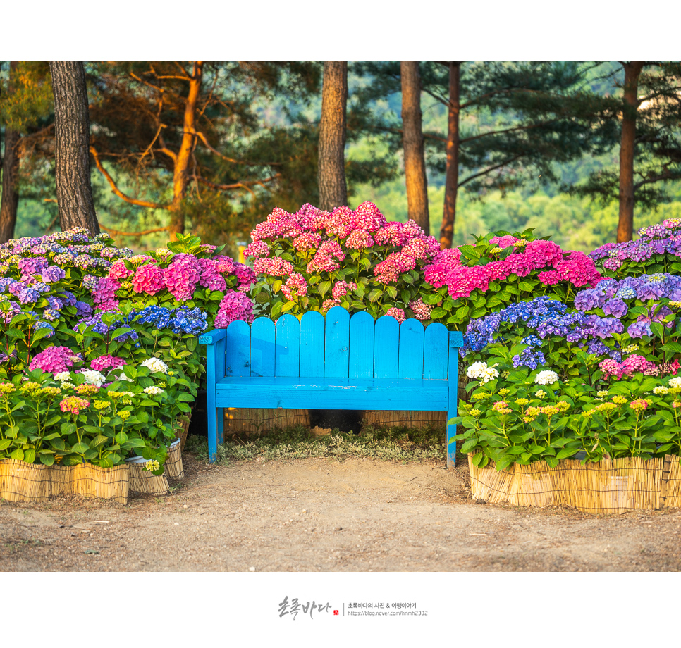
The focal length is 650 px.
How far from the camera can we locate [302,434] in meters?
4.22

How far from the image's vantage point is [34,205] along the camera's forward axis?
104ft

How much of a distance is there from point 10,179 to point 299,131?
5.44m

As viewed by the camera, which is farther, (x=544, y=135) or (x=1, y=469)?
(x=544, y=135)

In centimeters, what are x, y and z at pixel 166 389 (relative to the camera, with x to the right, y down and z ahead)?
(-90, 34, 340)

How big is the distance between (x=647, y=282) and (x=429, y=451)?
60.5 inches

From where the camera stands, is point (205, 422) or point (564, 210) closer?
point (205, 422)

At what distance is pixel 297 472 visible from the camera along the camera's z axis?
3613 mm

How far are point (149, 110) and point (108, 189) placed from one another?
848 inches

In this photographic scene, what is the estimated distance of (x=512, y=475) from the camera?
9.95 ft

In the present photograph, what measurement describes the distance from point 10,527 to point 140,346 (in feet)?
4.15

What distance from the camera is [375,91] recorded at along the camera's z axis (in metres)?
13.2

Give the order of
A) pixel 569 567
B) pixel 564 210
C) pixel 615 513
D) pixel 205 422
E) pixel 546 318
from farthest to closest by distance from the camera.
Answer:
pixel 564 210 → pixel 205 422 → pixel 546 318 → pixel 615 513 → pixel 569 567

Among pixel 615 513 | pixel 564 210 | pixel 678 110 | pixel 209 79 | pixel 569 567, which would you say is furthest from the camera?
pixel 564 210

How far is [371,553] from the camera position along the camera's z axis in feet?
8.54

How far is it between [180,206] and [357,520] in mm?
9234

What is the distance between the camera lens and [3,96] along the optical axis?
9328 mm

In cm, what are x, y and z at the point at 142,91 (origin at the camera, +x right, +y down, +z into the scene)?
(-377, -444, 1248)

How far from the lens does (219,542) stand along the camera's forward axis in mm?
2695

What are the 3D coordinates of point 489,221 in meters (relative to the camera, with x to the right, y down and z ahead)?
(9.73, -6.70, 42.75)

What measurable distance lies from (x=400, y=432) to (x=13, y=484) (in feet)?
7.43

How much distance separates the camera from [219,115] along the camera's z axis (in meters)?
13.6
